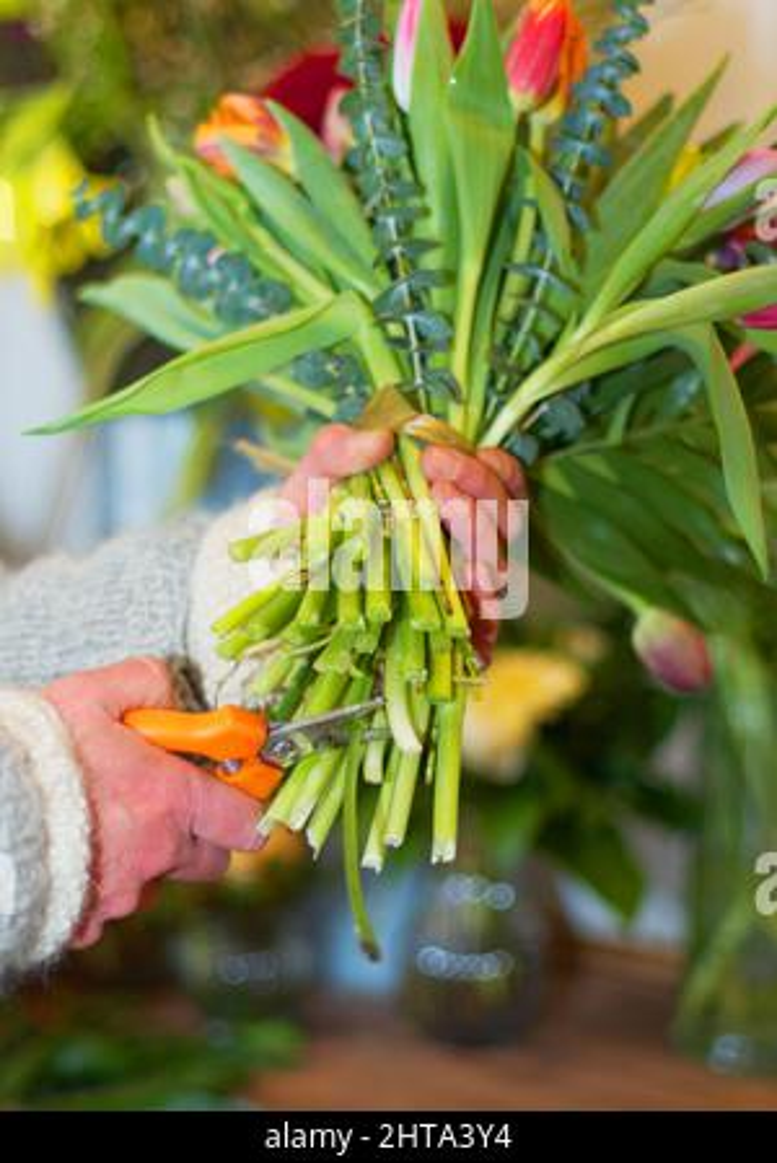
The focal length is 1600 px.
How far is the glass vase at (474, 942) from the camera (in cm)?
98.5
